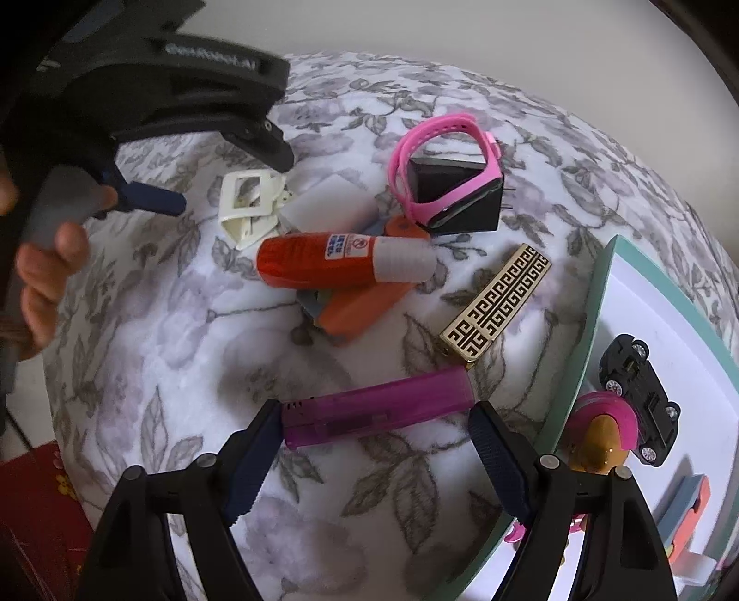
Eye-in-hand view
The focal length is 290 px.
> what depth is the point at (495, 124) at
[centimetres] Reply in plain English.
21.0cm or so.
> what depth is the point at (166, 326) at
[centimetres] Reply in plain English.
Around 14.9cm.
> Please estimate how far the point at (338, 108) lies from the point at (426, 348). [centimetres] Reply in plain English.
I get 27.2cm.
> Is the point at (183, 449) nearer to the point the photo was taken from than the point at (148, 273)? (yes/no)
yes
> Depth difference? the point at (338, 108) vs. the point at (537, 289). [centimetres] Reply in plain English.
Just about 9.4cm.
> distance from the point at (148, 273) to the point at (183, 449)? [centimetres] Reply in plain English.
About 13.9cm, straight-line.
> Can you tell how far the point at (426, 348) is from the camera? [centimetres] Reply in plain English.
About 13.6cm.
